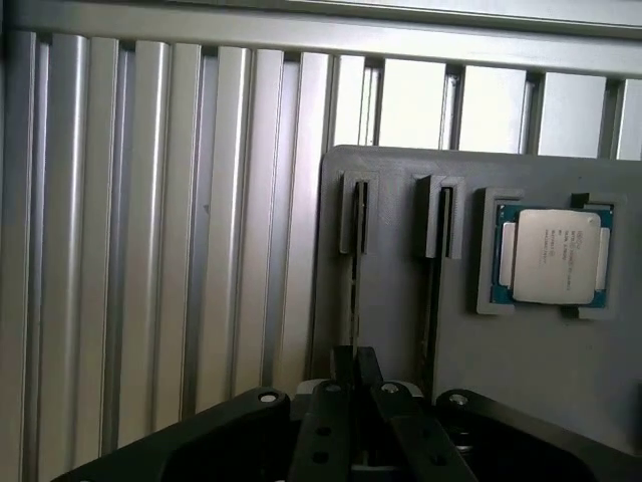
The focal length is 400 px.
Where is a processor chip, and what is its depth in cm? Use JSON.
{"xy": [558, 240], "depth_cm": 17.4}
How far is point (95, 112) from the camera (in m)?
0.193
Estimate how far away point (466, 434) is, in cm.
9.7
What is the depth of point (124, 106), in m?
0.195
